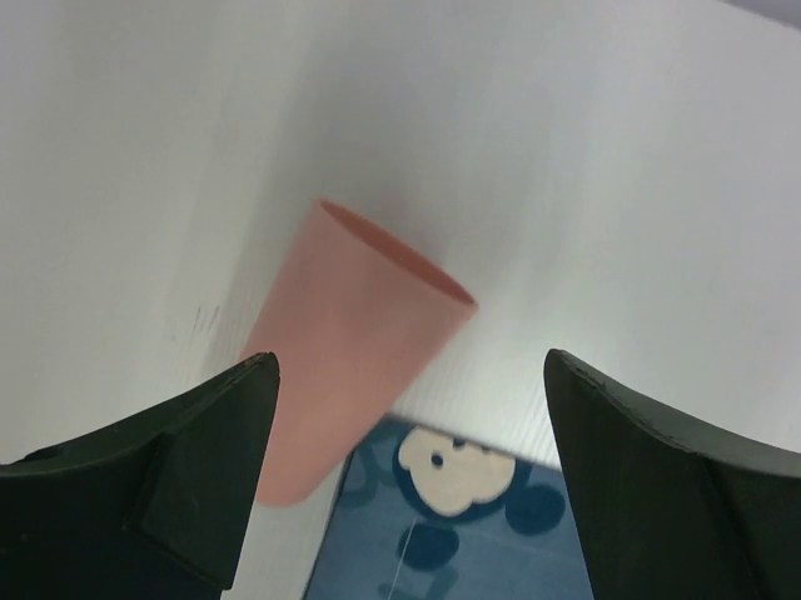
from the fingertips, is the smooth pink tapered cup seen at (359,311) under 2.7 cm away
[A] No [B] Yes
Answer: A
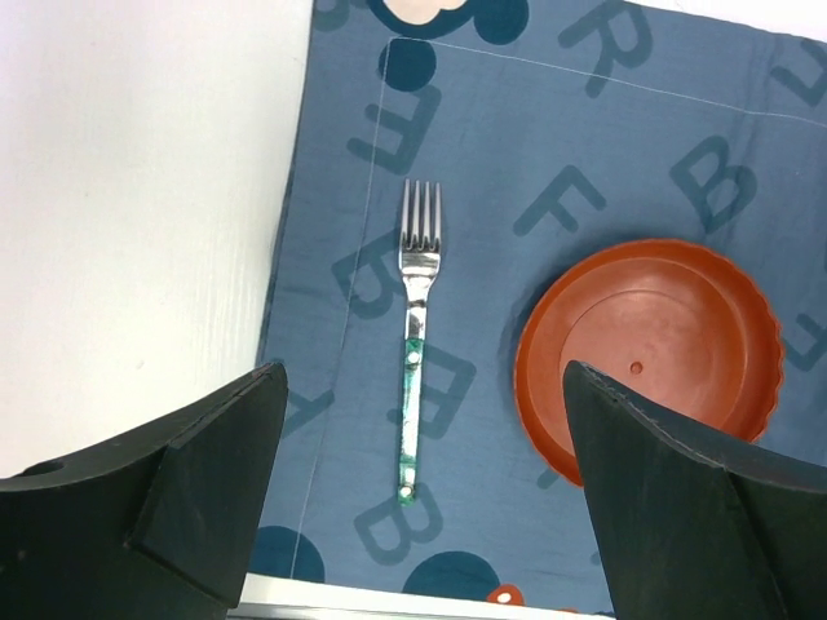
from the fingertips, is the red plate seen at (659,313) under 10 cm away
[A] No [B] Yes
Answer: A
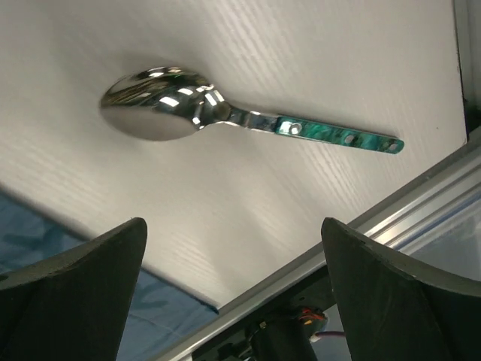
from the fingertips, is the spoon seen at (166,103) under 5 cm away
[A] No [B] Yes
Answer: A
